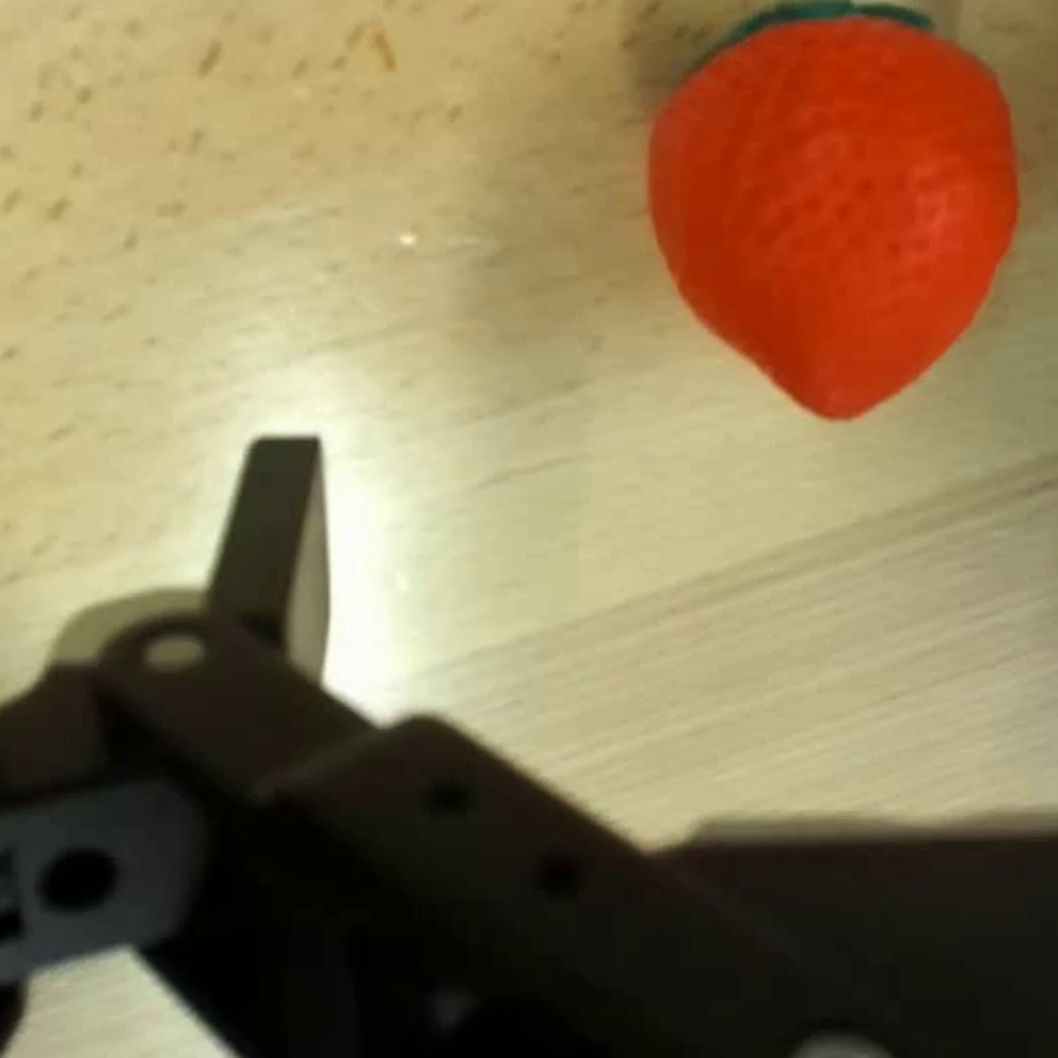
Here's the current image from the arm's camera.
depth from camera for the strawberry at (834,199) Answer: 16.2 cm.
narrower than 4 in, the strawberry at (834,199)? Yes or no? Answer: Yes.
